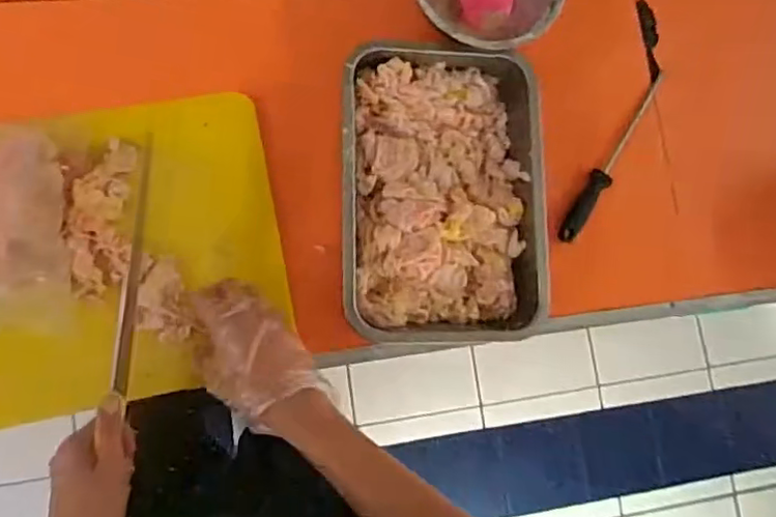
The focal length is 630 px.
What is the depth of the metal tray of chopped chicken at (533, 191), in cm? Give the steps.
Opposite edges: (440, 46), (440, 345)
Real size ≈ 31.8 cm
Size in pixels = 345 - 46 = 299 px
Depth = focal length · real size / size in pixels = 630 · 31.8 / 299 = 67.0 cm
